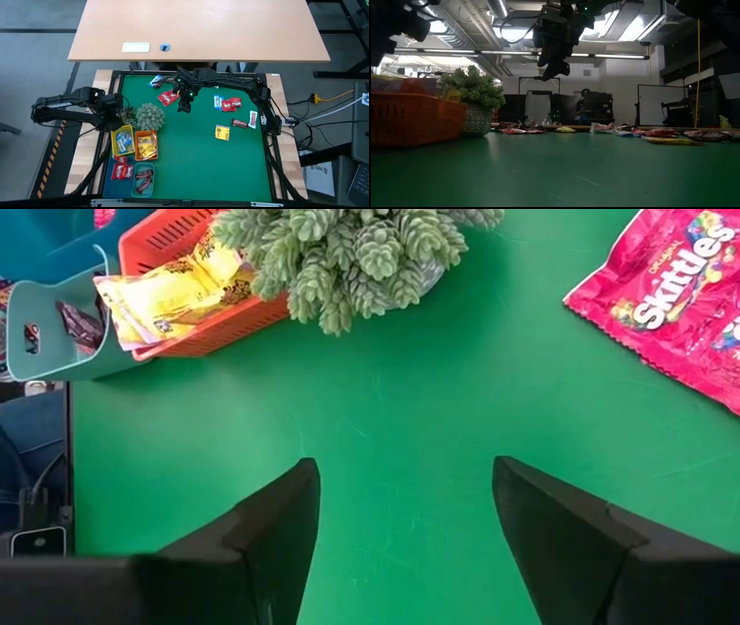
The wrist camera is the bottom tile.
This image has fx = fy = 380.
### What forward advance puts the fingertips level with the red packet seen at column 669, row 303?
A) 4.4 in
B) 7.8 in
A

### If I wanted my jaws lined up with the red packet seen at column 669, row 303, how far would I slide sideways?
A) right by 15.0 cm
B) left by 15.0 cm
A

